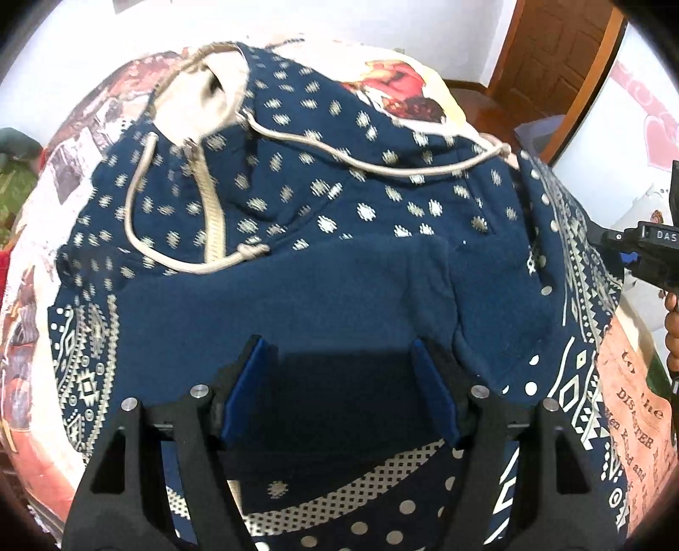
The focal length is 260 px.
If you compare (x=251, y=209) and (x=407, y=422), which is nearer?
(x=407, y=422)

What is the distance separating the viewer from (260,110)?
0.165m

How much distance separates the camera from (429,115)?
25.3cm

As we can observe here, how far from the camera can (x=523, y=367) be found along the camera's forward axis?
114 millimetres

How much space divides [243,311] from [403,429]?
0.346 ft

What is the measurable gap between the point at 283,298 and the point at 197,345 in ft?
0.203

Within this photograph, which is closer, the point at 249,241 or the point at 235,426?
the point at 235,426

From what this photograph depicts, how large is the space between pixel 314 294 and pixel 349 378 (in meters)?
0.047

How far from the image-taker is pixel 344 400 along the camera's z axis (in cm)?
11.3

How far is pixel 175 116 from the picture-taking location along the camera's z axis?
0.522 feet

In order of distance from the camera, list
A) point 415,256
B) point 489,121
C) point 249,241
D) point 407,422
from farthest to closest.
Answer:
1. point 489,121
2. point 249,241
3. point 415,256
4. point 407,422

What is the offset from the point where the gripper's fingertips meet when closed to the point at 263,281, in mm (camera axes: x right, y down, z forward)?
(-43, -30, 12)

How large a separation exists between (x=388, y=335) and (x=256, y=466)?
9.8 centimetres

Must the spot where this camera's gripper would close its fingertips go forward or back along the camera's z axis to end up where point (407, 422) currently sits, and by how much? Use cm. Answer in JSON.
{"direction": "back", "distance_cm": 2.3}

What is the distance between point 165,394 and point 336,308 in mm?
123

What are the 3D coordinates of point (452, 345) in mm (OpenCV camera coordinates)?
(58, 37, 124)

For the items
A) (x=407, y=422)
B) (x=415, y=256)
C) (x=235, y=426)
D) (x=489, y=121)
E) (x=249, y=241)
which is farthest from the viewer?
(x=489, y=121)

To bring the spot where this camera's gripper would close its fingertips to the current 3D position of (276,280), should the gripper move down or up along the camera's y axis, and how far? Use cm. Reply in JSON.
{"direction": "up", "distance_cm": 3.1}

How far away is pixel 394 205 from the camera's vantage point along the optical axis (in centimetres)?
16.1

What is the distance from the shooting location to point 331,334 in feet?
0.415

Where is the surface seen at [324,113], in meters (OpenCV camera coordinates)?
(-0.012, -0.120, 0.170)

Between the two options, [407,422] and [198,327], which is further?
[198,327]

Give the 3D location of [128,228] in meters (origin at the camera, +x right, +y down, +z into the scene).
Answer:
(-0.157, -0.034, 0.144)

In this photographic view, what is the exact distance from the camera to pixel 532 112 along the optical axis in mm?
1142

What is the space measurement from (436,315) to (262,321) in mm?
92

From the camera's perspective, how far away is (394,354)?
120 millimetres

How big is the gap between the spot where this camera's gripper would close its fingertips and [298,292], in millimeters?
34
